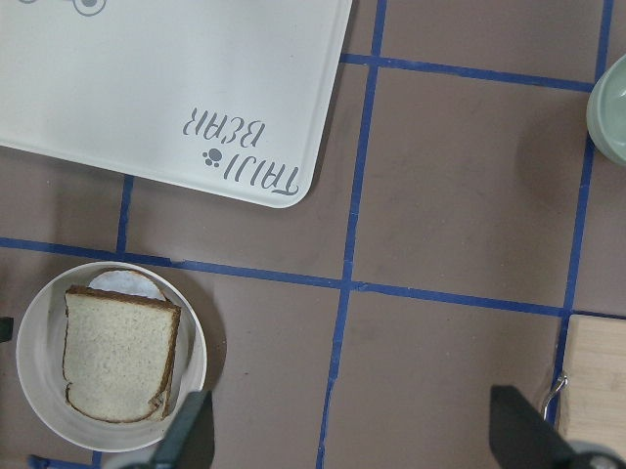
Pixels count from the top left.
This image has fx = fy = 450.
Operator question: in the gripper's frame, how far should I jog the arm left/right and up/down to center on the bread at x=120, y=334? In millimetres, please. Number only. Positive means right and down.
-204, 72

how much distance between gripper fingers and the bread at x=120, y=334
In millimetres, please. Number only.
354

